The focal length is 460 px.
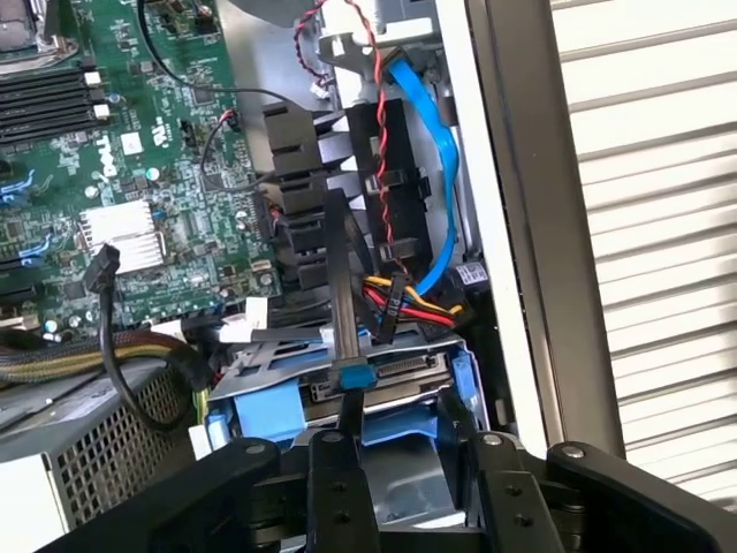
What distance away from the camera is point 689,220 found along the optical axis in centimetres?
37.1

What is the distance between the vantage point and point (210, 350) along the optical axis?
0.897 ft

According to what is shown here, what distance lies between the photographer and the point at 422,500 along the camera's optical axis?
0.21m

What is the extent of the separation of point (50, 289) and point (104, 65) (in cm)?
15.6

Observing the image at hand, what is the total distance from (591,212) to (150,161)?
1.105 ft

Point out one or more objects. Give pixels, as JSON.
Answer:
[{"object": "blue cable", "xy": [448, 152]}]

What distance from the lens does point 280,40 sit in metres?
0.32

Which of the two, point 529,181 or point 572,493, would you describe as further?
point 529,181

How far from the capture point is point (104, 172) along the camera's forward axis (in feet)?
1.00

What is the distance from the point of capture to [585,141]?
36.1 centimetres

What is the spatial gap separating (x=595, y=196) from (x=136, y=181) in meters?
0.35

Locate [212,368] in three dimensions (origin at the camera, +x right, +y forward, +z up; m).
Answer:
(-0.092, 0.266, -0.051)

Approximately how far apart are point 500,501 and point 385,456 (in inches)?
6.96

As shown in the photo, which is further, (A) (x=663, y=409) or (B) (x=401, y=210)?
(A) (x=663, y=409)

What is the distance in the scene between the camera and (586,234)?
0.18 m

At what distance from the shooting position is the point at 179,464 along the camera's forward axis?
259 millimetres

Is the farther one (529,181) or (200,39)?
(200,39)

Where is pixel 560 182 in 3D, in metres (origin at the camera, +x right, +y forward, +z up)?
(0.075, 0.177, 0.039)
